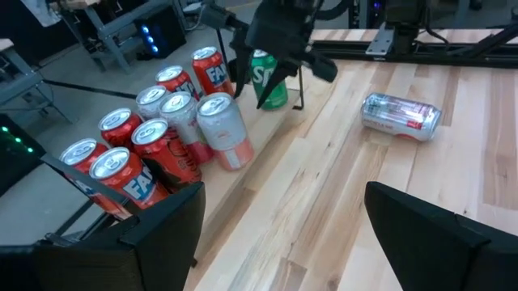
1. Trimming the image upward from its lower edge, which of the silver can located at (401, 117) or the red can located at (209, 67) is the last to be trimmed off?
The red can.
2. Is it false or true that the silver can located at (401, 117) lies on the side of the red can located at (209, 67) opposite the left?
True.
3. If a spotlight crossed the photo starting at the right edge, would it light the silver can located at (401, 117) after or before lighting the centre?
Before.
